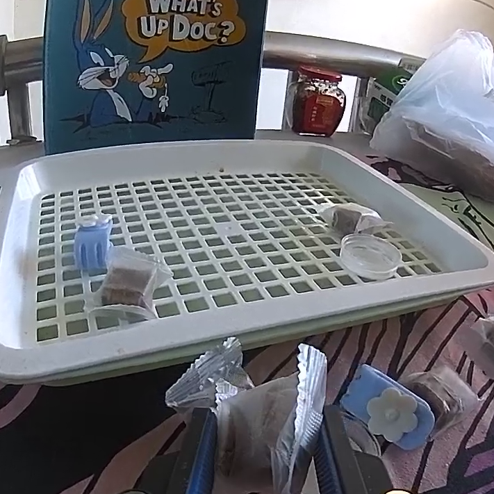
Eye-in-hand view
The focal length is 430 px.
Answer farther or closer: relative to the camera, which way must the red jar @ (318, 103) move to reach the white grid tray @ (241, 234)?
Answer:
Closer
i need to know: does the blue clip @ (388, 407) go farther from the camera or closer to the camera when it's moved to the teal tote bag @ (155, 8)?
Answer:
Farther
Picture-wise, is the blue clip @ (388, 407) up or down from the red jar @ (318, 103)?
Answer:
Down
